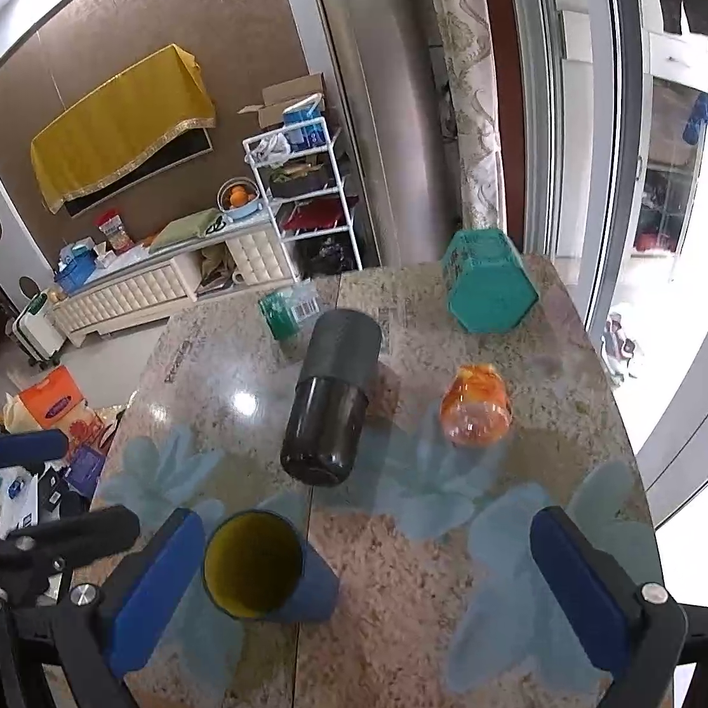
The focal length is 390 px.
Which way should the camera turn, right or left, for the teal box at column 491, row 292 to still be visible after whatever is at the centre of the current view has left the frame?
(A) right (B) left
A
Which word wrongly describes where the cup is relative to the orange jar, left or right?
(A) left (B) right
B
If the image's left-right axis were reversed, which side of the cup would the orange jar be on: right or left?
(A) left (B) right
A
Would tapping the teal box at column 491, row 292 from the right move it closer to the middle of the image?
(A) yes (B) no
A
